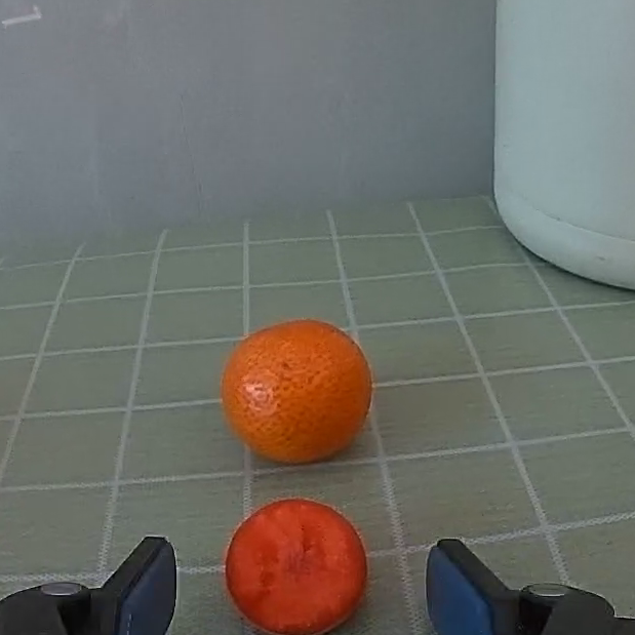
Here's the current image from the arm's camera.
The tangerine seen at 299,382 width? Answer in inches. Return JSON.
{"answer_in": 1.6}
Estimate how far from the lens the tangerine seen at 299,382 is. Answer in inches. Return JSON.
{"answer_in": 7.7}
